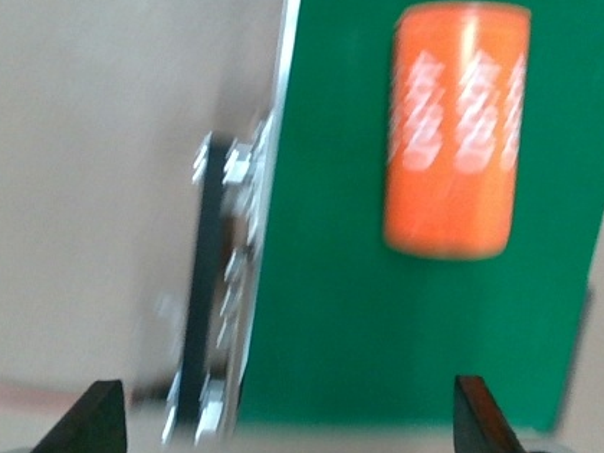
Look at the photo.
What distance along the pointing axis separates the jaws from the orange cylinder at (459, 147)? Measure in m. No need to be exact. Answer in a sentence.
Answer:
For the fingertips to be even with the orange cylinder at (459, 147), the arm must advance 0.05 m.
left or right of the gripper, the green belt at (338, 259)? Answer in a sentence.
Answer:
The green belt at (338, 259) is positioned to the gripper's right.
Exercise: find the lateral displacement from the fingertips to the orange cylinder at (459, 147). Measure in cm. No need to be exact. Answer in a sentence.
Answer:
Measured sideways from the fingers, the position of the orange cylinder at (459, 147) is 6 cm to the right.
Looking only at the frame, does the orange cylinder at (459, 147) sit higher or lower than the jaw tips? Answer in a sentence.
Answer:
In the frame, the orange cylinder at (459, 147) appears higher than the jaw tips.
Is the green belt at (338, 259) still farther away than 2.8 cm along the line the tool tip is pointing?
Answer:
Yes
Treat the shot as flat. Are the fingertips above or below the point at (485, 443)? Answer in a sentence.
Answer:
The fingertips appear above the point at (485, 443) in the shot.
